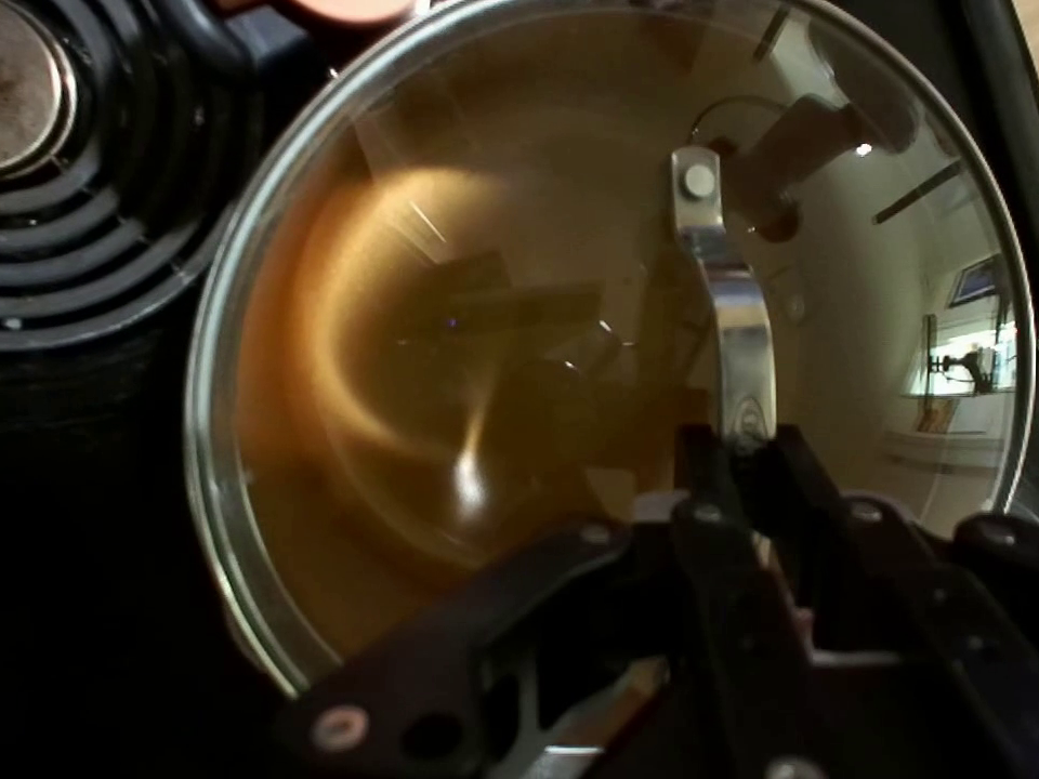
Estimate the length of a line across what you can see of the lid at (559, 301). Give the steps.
Actual span ≈ 20.9 cm
Opposite edges: (189, 391), (998, 196)
Span in pixels = √((998 − 189)² + (391 − 196)²) = 832 px
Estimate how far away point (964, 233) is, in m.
0.220
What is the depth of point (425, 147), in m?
0.206
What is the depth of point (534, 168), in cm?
22.0
